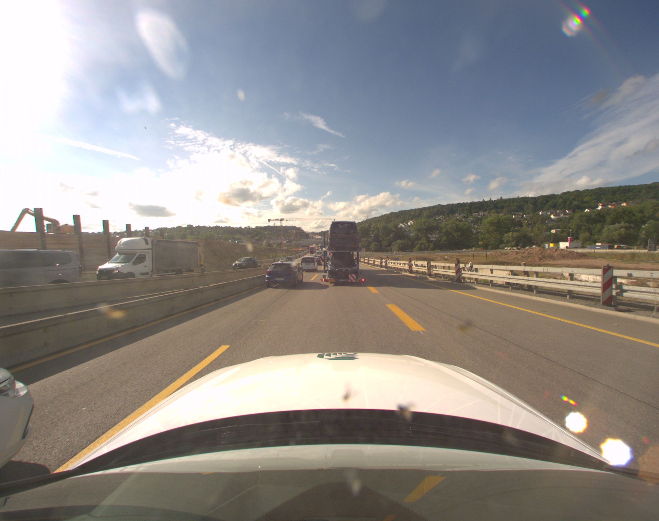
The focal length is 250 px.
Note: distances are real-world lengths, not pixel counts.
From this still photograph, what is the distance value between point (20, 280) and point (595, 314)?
59.3 ft

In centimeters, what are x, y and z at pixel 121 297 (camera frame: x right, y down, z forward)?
(-848, 152, 983)

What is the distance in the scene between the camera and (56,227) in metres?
49.2

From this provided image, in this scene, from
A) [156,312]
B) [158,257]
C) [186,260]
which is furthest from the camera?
[186,260]

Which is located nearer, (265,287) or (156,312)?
(156,312)

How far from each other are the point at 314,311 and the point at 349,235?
7.98 metres

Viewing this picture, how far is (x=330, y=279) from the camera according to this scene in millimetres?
14277

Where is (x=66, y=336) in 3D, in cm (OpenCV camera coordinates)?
(-472, 135, 436)

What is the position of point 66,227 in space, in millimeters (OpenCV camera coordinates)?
(-53644, -6185, 49446)

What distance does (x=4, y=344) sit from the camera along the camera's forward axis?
356 centimetres

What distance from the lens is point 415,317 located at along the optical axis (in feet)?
21.0

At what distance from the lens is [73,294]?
27.5 ft

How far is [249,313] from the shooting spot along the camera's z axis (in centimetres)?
724

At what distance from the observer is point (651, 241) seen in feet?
217

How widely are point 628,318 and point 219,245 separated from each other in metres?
54.0

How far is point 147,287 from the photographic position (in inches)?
433

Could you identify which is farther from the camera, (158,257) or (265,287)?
(158,257)

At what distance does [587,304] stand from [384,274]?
1624 centimetres

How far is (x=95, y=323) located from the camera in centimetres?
490

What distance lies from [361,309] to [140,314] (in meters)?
5.69

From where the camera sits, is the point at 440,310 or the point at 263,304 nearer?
the point at 440,310

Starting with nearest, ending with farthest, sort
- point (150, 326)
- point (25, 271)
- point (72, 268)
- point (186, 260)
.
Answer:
point (150, 326), point (25, 271), point (72, 268), point (186, 260)

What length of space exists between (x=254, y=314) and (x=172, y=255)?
17.3 meters
